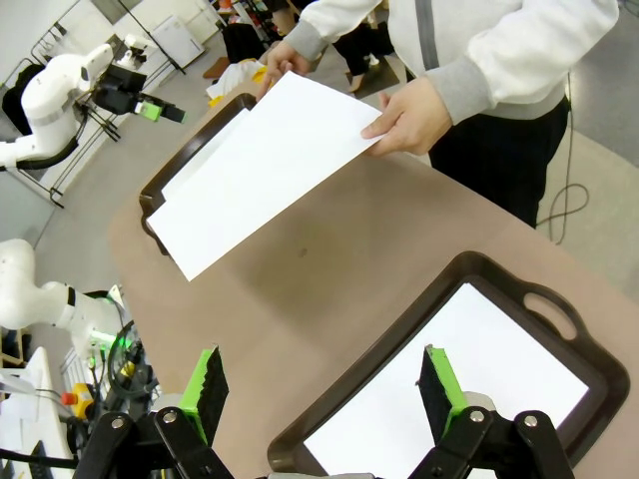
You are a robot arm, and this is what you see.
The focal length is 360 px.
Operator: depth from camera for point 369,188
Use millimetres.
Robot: Approximately 581 millimetres
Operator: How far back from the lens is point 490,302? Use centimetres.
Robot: Approximately 41.5 centimetres
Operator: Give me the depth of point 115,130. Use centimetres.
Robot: Approximately 373.5 centimetres
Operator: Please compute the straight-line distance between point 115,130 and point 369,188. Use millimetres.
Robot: Approximately 4326 millimetres
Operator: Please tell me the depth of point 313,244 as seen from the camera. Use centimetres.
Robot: Approximately 57.6 centimetres
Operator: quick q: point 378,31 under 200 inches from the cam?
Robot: Yes
